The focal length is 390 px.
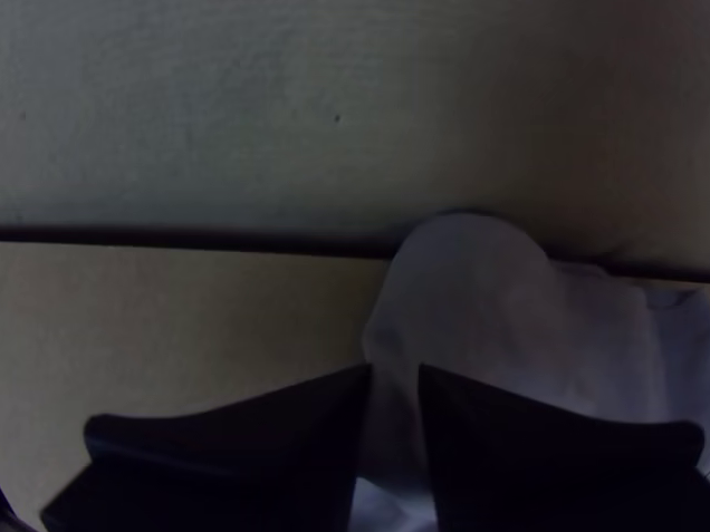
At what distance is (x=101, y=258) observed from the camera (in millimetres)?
136

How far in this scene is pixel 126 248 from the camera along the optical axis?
5.50 inches

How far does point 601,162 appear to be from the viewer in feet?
0.389

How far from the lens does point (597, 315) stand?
13.8cm

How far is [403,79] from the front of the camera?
9.9cm

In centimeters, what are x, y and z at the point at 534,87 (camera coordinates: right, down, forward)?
(5.1, -5.3, 9.6)

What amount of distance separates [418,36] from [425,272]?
2.94 inches

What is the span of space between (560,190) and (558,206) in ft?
0.038

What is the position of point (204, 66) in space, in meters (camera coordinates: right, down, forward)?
(-0.044, -0.057, 0.094)

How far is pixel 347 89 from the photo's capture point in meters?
0.103

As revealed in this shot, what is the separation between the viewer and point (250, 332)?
0.131m

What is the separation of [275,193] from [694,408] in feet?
0.704

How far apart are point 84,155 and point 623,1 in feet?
0.611

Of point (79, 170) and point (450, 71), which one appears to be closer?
point (450, 71)

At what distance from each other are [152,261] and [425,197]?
110mm

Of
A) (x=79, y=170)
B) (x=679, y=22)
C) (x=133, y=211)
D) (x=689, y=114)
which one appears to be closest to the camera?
(x=679, y=22)

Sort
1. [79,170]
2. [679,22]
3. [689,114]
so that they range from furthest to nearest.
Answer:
[79,170], [689,114], [679,22]

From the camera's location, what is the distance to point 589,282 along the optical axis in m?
0.145

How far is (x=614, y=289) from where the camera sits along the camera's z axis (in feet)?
0.473

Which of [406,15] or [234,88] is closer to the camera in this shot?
[406,15]

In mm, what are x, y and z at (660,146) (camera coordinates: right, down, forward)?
(113, -46, 106)

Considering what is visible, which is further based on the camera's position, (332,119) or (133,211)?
(133,211)

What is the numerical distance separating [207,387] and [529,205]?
0.462 ft
